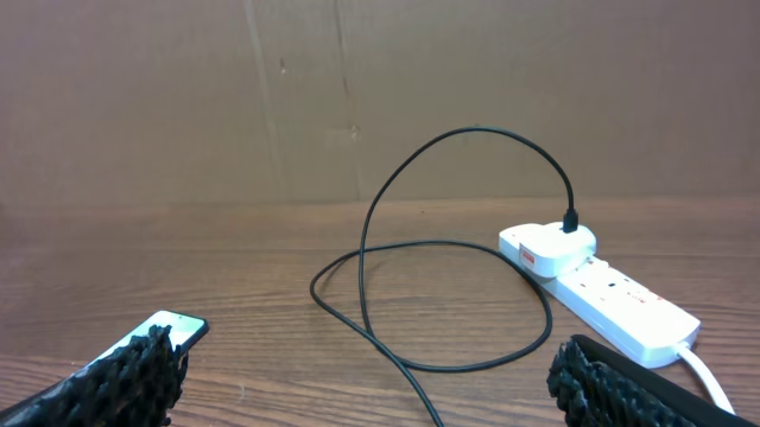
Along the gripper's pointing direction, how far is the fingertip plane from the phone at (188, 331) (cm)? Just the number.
22.7

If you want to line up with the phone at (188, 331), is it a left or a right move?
left

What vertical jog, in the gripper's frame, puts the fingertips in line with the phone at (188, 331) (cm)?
down 19.8

